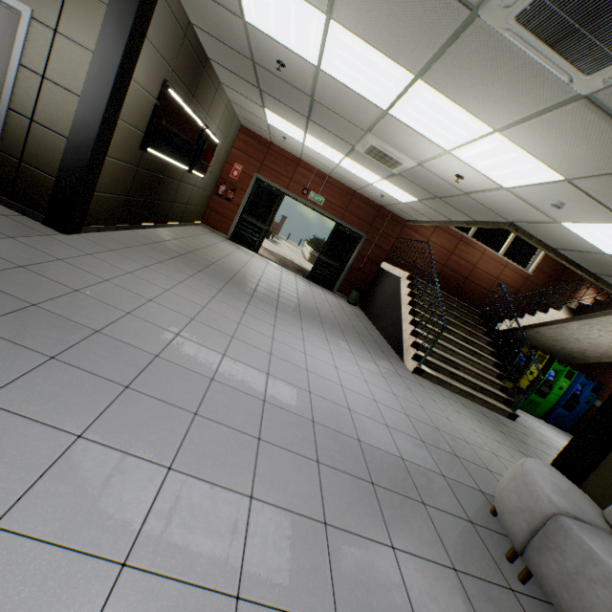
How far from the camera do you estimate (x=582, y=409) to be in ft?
26.9

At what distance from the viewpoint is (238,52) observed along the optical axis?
4559 millimetres

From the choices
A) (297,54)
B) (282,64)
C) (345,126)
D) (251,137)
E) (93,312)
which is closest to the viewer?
(93,312)

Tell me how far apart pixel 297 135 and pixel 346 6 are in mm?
4809

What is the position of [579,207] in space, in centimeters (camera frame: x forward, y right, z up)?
(377, 337, 121)

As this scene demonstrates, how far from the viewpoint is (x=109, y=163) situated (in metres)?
4.18

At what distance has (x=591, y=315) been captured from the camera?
22.4 feet

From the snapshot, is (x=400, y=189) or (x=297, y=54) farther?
(x=400, y=189)

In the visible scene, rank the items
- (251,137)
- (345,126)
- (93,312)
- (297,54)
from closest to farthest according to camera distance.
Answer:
(93,312)
(297,54)
(345,126)
(251,137)

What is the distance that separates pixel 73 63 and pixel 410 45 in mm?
3694

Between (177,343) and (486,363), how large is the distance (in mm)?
7342

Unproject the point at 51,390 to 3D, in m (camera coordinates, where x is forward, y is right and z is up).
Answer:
(1.80, -1.50, -0.50)

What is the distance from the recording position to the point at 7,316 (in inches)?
85.4

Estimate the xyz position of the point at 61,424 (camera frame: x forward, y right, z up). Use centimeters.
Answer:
(165, -132, -64)

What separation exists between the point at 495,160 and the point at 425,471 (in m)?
3.65

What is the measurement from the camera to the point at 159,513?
148 centimetres

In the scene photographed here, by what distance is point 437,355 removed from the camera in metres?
6.75

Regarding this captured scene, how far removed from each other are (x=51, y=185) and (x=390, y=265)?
27.5ft

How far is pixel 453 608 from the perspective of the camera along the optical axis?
5.89 ft

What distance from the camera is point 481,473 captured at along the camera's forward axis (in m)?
3.57

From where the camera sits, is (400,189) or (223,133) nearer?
(400,189)

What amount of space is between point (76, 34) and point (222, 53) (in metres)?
2.15

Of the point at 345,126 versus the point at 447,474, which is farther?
the point at 345,126
